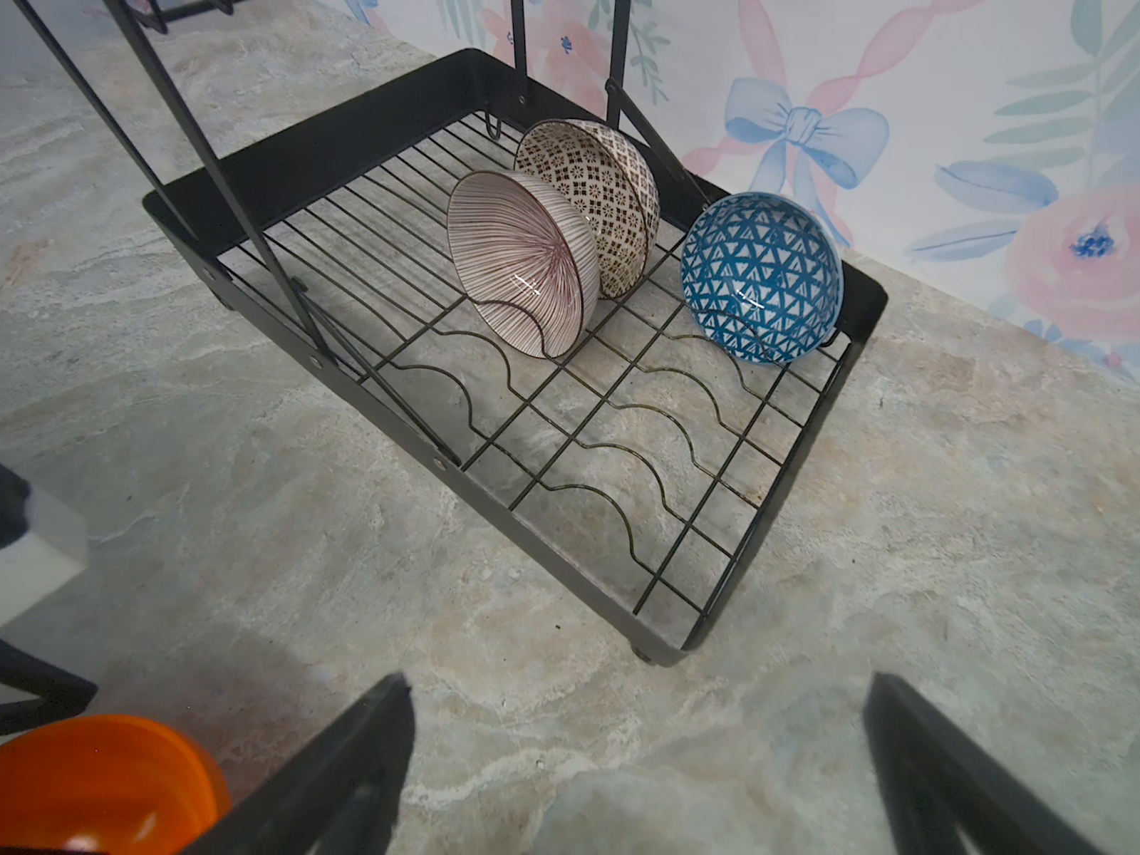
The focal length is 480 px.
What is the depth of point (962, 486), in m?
0.357
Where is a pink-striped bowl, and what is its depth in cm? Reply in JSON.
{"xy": [523, 262], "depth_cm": 34.8}
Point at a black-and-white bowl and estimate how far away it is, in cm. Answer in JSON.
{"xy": [600, 186], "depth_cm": 30.7}
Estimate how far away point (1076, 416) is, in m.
0.407
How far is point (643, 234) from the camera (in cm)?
31.4
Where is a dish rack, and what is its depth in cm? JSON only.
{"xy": [327, 144], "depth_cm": 35.6}
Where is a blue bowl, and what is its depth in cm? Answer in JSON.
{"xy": [760, 278], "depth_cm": 37.5}
